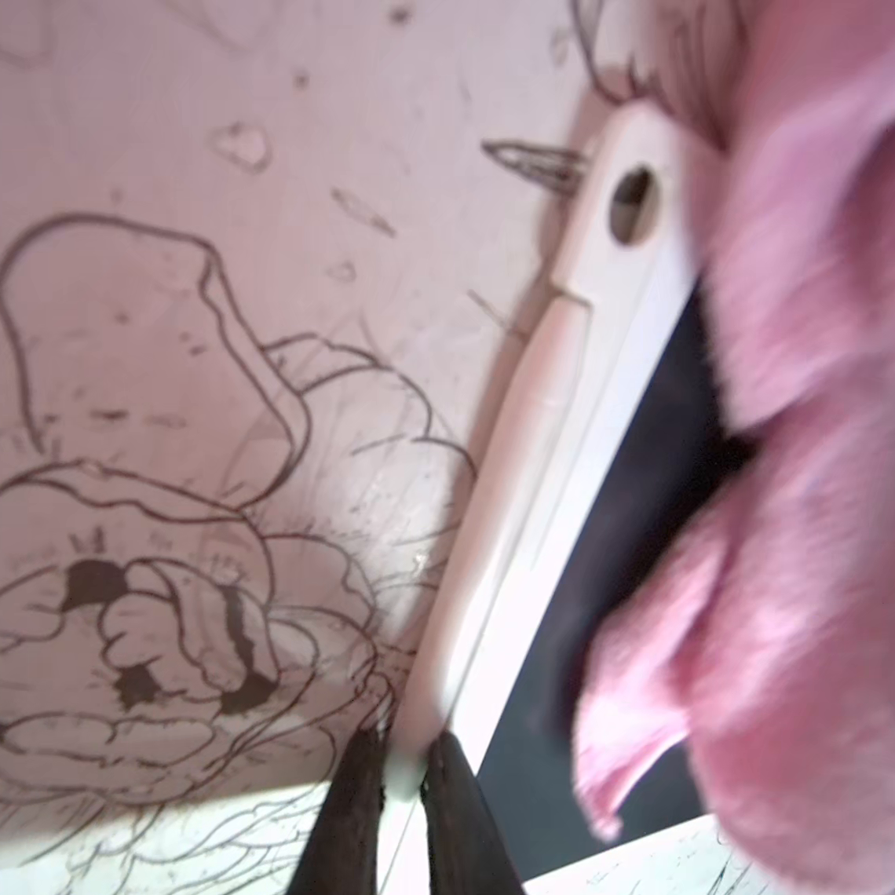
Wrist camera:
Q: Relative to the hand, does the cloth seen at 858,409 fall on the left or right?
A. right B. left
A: A
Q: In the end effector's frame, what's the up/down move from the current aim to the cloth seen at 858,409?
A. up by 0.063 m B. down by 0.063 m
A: A
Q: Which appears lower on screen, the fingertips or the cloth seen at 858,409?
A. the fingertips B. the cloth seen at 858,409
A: A
